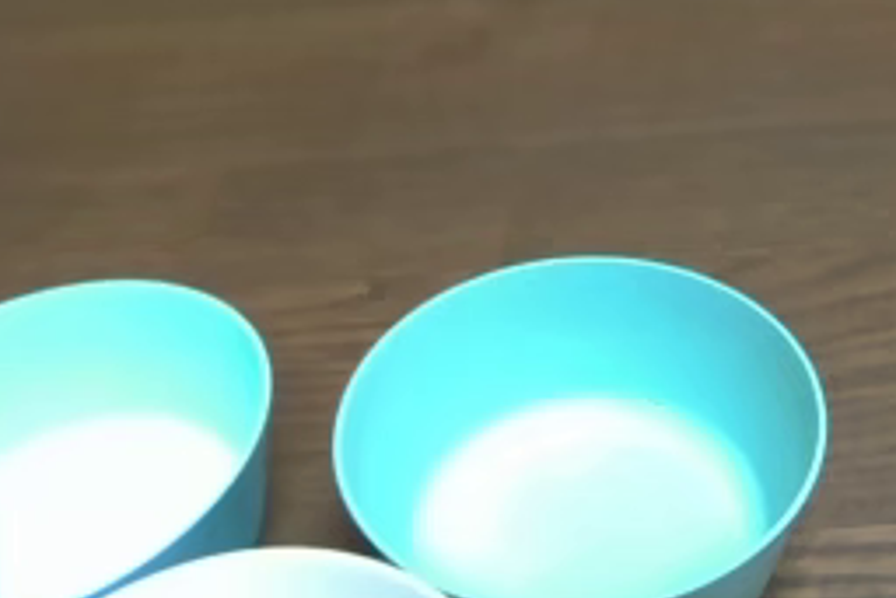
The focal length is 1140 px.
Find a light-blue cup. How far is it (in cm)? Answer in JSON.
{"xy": [579, 424], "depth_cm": 33.2}
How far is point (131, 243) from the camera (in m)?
0.439
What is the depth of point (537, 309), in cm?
32.9
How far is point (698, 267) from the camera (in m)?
0.399
